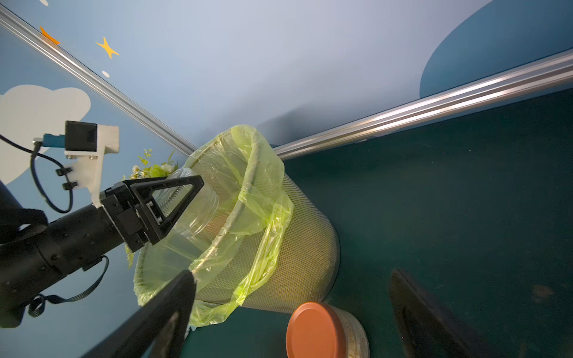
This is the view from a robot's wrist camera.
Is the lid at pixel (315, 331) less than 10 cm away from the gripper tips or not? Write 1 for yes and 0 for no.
0
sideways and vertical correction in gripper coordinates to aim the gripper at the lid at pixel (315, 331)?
3.7 cm right, 21.5 cm down
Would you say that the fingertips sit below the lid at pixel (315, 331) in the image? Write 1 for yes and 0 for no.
0
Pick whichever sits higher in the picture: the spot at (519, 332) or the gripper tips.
the gripper tips
